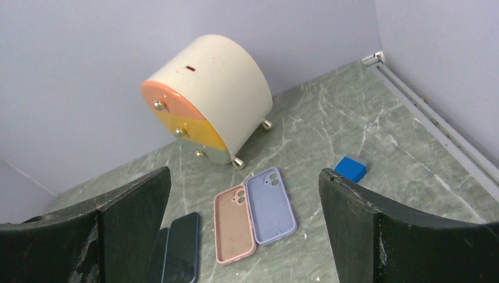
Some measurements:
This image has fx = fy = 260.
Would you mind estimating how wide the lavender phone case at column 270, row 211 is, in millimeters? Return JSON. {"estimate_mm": 77}
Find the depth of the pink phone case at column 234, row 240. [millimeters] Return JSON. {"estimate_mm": 464}
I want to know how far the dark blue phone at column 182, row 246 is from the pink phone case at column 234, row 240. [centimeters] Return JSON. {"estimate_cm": 11.3}
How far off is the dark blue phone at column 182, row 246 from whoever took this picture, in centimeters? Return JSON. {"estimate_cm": 49.9}
